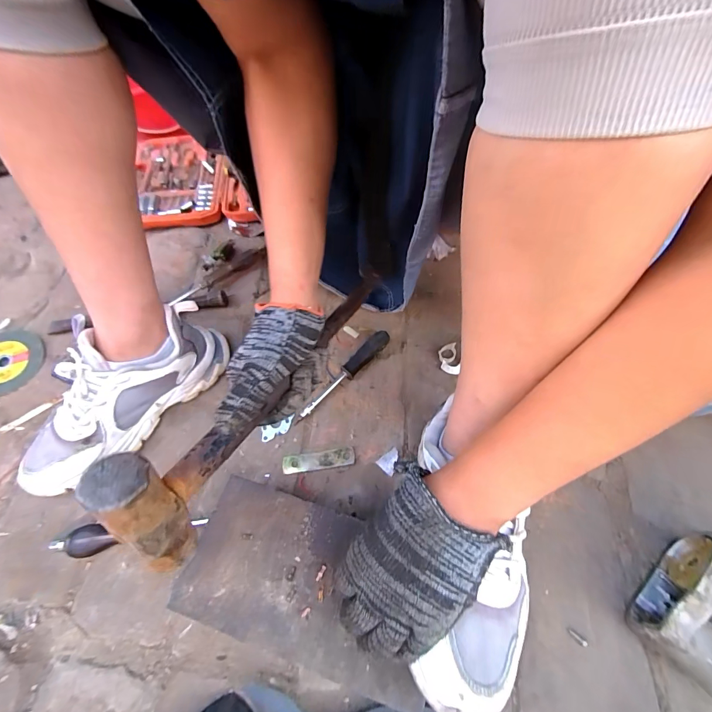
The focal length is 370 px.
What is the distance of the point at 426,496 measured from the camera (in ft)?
0.85

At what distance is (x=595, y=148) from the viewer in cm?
14.9

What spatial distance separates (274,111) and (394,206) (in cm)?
14.9

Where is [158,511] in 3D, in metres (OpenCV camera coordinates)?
(-0.120, 0.095, 0.227)

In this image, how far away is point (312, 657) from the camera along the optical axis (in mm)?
299

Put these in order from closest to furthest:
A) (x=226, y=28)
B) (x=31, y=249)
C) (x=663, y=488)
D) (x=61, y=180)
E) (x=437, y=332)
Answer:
(x=226, y=28), (x=61, y=180), (x=663, y=488), (x=437, y=332), (x=31, y=249)

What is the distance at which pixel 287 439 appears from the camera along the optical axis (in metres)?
0.47

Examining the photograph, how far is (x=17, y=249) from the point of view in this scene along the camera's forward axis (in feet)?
2.21

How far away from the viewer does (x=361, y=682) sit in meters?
0.29

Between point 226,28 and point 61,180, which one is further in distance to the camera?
point 61,180

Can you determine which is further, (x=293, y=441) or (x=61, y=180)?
(x=293, y=441)

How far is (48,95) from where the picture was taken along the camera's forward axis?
0.27 meters

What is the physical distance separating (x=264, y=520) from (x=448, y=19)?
396mm

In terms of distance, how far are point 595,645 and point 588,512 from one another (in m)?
0.12

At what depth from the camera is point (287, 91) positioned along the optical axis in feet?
0.99

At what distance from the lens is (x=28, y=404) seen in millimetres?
506

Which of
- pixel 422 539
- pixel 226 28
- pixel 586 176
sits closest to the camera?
pixel 586 176

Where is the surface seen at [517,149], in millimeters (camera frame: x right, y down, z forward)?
(73, -93, 168)

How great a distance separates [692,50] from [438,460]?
0.28 m

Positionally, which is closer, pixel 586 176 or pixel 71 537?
pixel 586 176

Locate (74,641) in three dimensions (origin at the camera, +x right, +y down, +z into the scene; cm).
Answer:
(-27.9, 28.3, 36.9)

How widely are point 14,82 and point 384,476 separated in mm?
464

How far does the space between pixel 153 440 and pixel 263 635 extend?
0.28 meters
